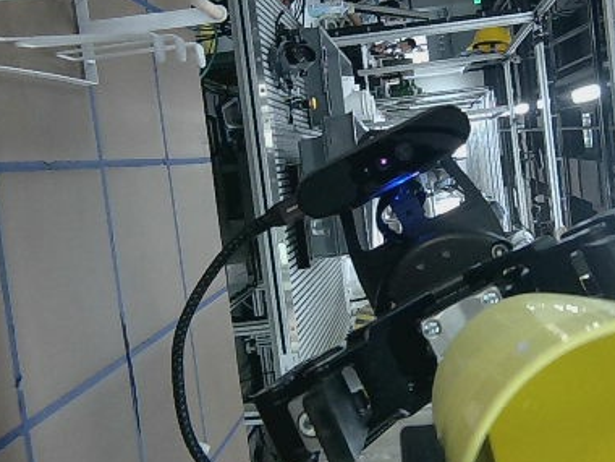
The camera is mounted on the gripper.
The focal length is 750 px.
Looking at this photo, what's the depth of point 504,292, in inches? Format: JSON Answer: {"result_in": 10.5}
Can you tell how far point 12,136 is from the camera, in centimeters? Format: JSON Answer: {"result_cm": 75.6}
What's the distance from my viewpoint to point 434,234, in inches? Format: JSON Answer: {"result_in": 12.2}
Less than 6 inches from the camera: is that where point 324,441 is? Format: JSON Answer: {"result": false}
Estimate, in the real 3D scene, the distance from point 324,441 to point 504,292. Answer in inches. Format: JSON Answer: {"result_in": 3.3}
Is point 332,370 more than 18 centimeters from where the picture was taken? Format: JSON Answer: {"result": true}
